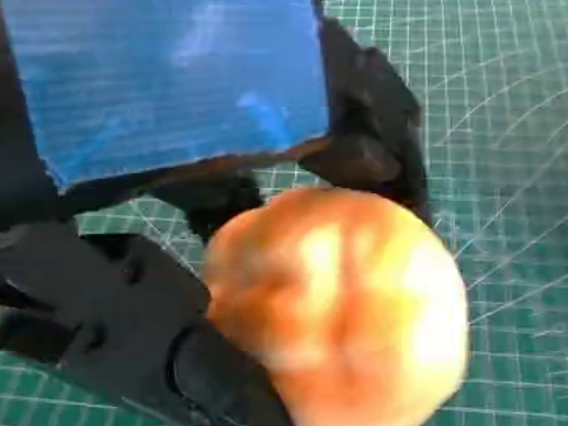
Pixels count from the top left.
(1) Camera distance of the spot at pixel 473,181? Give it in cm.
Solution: roughly 20.7 cm
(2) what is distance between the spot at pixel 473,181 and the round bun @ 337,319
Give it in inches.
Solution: roughly 5.2 in
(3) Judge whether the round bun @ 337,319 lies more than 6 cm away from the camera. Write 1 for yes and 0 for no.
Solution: 1
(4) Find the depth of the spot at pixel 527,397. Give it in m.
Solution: roughly 0.154 m
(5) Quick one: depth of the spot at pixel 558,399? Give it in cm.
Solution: roughly 15.2 cm
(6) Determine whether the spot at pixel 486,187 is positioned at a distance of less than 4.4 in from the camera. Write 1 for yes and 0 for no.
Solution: 0
